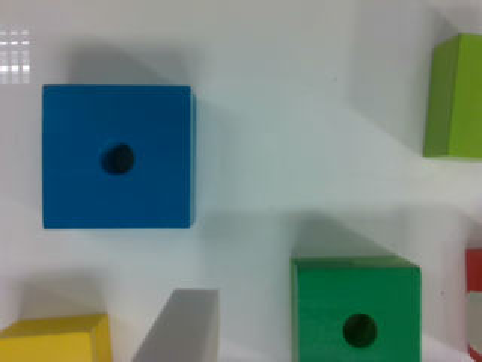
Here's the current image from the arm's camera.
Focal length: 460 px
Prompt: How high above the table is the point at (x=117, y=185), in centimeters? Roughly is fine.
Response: Its height is 3 cm.

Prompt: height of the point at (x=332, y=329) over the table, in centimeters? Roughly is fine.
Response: It's 3 cm up.

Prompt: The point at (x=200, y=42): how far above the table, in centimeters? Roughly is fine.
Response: Its height is 0 cm.

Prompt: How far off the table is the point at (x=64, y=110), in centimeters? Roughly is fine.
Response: Its height is 3 cm.

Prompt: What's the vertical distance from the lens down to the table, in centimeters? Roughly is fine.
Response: It's 25 cm up.

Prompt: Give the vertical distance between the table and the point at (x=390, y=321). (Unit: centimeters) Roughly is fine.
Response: Its height is 3 cm.

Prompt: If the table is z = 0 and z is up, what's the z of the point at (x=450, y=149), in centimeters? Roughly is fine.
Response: Its height is 3 cm.

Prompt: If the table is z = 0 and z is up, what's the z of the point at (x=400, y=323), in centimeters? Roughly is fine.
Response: Its height is 3 cm.

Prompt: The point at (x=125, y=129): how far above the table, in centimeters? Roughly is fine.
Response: Its height is 3 cm.

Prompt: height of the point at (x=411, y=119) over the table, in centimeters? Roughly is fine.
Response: Its height is 0 cm.

